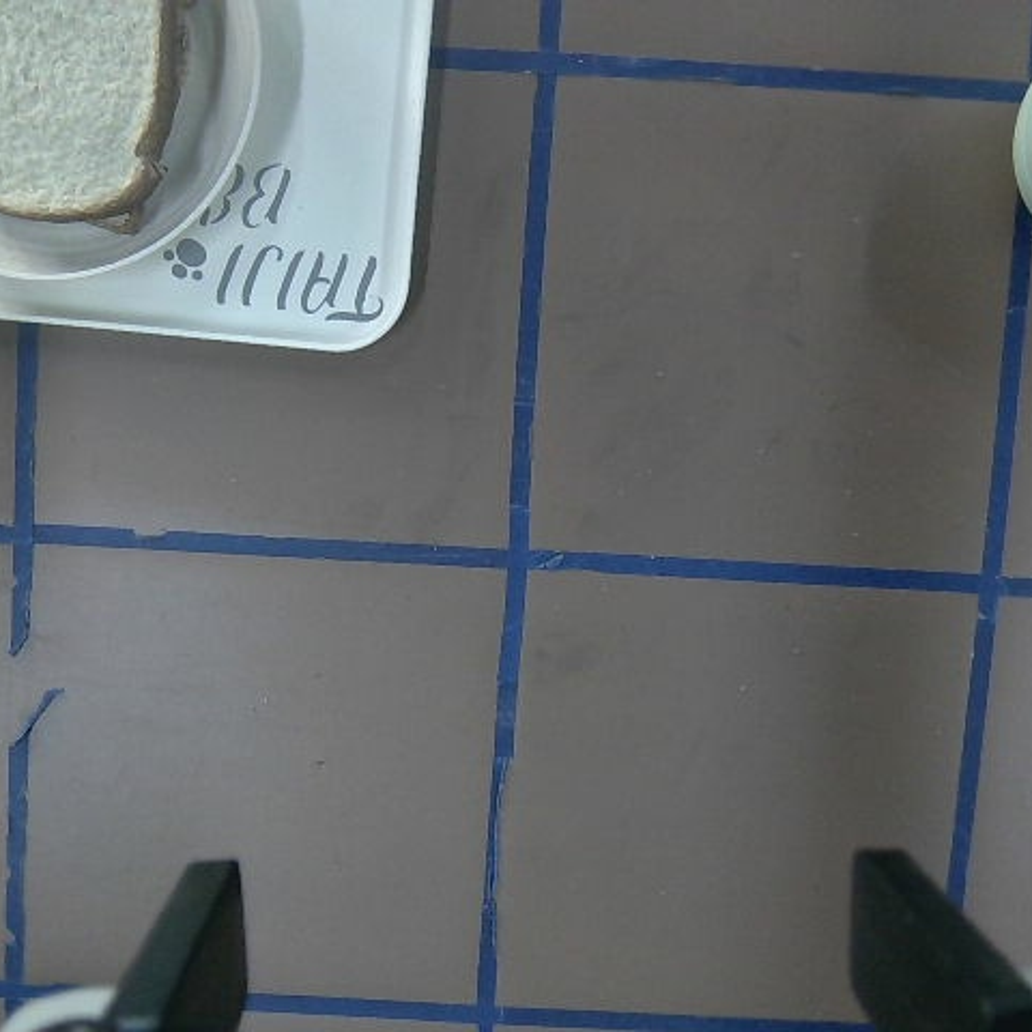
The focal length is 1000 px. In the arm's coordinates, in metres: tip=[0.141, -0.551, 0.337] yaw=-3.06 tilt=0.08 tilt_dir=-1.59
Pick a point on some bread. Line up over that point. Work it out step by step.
Bread: pixel (48, 123)
Spot straight below the gripper: (488, 611)
Error right in the picture ~ -0.191 m
Error up in the picture ~ 0.228 m
Picture right, in the arm's axes = (cos(yaw), sin(yaw)) = (cos(-3.06), sin(-3.06)) = (-0.997, -0.082)
Picture up, in the arm's axes = (-sin(yaw), cos(yaw)) = (0.082, -0.997)
Move = error right * picture right + error up * picture up = -0.191 * (-0.997, -0.082) + 0.228 * (0.082, -0.997) = (0.209, -0.212) m
Target = tip + move = (0.141, -0.551) + (0.209, -0.212) = (0.350, -0.763) m
Distance to move = sqrt(0.209**2 + (-0.212)**2) = 0.298 m
Lined up before moving (within 0.02 m)? 0.298 >= 0.02, so no
